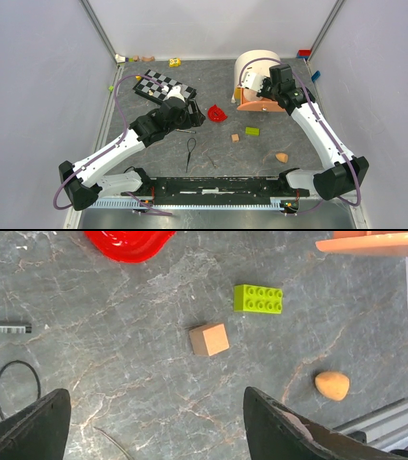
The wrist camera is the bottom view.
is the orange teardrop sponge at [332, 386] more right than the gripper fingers Yes
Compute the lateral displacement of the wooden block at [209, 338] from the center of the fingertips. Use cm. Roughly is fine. 6 cm to the right or so.
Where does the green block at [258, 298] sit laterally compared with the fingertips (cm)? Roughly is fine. My estimate is 12 cm to the right.
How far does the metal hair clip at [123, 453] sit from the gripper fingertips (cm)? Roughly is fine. 24 cm away.
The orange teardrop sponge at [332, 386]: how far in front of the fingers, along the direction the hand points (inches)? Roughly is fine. Around 7 in to go.
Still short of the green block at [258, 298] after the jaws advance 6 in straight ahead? Yes
